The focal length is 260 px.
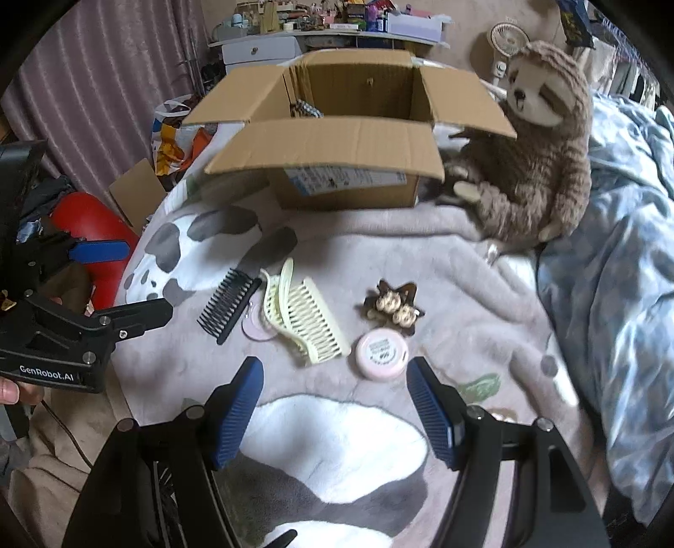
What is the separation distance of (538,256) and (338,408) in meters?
0.35

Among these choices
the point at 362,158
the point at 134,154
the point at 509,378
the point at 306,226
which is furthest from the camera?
the point at 134,154

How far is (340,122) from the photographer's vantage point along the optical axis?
18.2 centimetres

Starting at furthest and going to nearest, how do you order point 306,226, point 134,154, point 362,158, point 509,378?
1. point 134,154
2. point 306,226
3. point 509,378
4. point 362,158

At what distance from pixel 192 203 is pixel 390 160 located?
1.112 ft

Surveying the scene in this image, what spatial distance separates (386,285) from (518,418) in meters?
0.21

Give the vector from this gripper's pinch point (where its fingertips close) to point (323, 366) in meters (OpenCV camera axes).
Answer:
(-0.014, 0.041, 0.107)

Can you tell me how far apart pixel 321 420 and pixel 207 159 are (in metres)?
0.48

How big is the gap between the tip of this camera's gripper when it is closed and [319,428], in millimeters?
122

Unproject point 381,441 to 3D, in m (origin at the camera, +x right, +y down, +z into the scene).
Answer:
(0.040, 0.140, 0.199)

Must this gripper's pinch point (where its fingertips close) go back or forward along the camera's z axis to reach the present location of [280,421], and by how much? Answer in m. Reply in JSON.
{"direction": "forward", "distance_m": 0.077}

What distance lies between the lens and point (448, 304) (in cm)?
26.4

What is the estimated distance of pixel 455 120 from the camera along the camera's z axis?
7.13 inches

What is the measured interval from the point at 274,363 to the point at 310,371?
3.6 cm

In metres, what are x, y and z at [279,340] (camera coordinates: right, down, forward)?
(-0.057, 0.054, 0.246)

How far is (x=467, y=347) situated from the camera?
0.24m

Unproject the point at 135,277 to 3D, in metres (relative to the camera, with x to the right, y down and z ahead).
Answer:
(-0.298, -0.012, 0.296)

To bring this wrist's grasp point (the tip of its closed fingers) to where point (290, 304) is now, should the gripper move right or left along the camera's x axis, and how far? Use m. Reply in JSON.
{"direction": "left", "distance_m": 0.048}

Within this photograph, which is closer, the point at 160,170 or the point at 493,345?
the point at 493,345

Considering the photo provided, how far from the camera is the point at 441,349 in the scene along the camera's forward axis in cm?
23.8

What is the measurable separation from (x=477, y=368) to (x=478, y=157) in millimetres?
307

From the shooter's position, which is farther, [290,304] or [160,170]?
[160,170]

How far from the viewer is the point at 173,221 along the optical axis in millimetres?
341

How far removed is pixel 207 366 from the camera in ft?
0.75

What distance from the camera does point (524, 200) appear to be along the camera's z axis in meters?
0.25

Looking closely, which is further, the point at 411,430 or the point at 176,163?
the point at 176,163

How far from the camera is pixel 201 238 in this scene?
1.040 feet
